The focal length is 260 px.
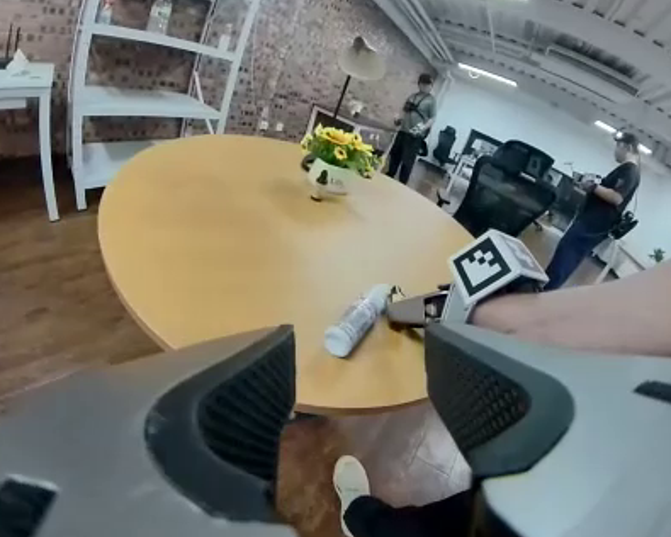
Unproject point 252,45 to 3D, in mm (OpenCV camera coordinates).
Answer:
(-850, -2006, 1752)

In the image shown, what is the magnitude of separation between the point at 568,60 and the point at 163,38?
14.703ft

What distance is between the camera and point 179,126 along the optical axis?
6.041ft

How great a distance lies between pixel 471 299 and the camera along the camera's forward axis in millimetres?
251

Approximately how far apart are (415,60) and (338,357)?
5.485m

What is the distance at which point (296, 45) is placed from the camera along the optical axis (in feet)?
6.682

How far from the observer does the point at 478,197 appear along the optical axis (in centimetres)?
125.7

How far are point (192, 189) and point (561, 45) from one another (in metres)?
4.629

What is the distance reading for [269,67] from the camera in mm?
2036

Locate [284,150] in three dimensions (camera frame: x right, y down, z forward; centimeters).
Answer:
(-19.7, -42.6, 87.0)

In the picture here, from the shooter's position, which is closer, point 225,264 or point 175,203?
point 225,264

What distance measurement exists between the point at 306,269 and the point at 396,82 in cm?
486.0

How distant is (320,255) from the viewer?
474 mm

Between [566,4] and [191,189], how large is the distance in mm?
3680

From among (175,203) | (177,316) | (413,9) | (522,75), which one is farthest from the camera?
(522,75)

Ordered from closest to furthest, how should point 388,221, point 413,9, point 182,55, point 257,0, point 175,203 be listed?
point 175,203
point 388,221
point 257,0
point 182,55
point 413,9

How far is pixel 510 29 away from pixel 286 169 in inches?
172.74

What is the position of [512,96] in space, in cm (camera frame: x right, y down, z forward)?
(346.3, -316.4, 351.1)

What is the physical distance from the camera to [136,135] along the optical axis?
1637 millimetres

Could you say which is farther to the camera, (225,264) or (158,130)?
(158,130)

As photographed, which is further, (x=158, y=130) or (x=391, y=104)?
(x=391, y=104)

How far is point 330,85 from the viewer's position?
2.777m

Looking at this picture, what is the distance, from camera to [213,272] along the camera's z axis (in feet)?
1.180
